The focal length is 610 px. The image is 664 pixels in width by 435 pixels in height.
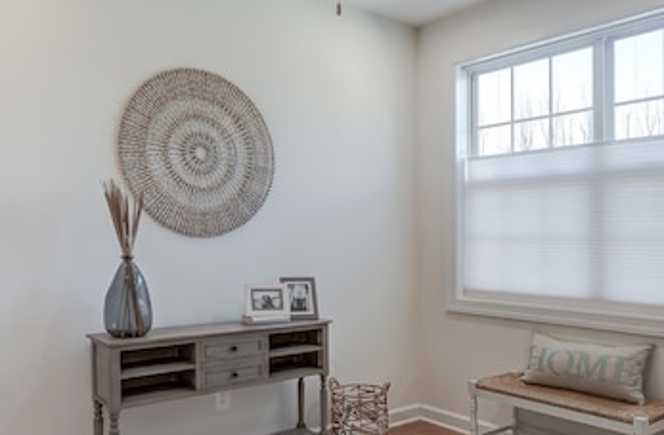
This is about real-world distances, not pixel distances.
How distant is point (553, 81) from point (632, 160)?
720 mm

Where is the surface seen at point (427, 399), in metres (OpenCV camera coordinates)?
(0.67, 1.28, 4.22)

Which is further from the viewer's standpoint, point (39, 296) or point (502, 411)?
point (502, 411)

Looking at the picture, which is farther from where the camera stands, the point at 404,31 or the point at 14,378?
the point at 404,31

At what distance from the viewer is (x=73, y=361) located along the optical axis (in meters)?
2.83

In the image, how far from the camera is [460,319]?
159 inches

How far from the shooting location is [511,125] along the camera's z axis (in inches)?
154

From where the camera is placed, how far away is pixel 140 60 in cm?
312

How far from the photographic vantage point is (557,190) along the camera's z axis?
11.7ft

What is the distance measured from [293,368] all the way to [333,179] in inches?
48.9

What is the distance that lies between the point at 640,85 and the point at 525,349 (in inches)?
62.9

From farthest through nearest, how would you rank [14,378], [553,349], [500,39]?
[500,39], [553,349], [14,378]

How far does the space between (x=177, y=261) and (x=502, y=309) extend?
6.51 ft

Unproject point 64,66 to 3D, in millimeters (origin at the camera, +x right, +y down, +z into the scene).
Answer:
(-1247, -698, 2879)

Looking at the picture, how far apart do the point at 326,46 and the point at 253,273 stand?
1.50 meters

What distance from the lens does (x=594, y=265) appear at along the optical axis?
3382mm

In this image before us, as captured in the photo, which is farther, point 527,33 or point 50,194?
point 527,33

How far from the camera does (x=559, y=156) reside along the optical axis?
3.57 meters

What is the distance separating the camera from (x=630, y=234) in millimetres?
3234

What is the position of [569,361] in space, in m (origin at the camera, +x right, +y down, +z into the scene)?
(1.24, 0.75, 3.15)

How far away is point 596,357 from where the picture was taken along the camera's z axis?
10.1 ft

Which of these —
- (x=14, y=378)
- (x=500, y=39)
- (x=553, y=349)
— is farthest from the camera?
(x=500, y=39)

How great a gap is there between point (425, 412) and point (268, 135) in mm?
2207
